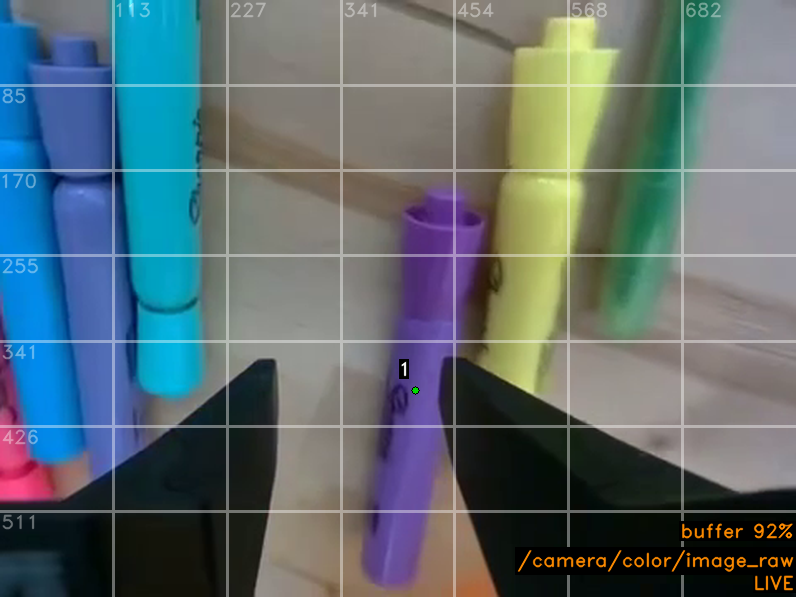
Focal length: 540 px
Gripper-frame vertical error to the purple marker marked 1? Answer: 0.015 m down
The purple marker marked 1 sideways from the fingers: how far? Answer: 0.014 m right
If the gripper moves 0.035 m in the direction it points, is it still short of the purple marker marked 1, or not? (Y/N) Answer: N
